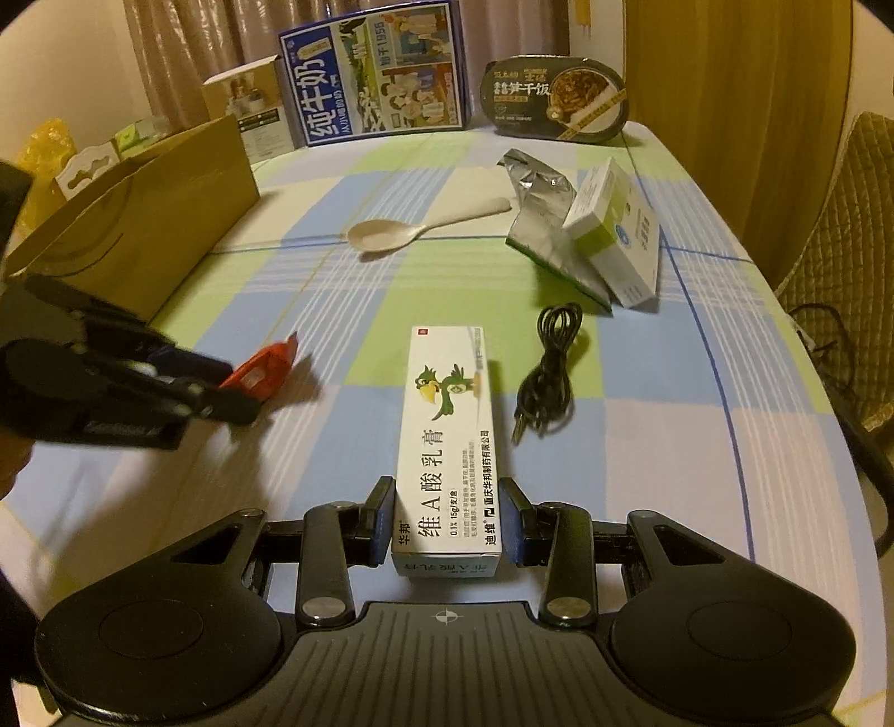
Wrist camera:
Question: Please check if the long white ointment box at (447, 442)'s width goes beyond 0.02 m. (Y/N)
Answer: Y.

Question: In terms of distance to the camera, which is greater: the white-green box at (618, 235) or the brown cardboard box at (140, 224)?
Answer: The brown cardboard box.

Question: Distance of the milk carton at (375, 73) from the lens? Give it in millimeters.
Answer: Approximately 506 mm.

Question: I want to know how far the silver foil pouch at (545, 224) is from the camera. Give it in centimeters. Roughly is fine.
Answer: Approximately 25 cm.

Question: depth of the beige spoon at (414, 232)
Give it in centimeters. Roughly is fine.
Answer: Approximately 36 cm.

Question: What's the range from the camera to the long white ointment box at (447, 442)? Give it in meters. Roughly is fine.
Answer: Approximately 0.15 m.

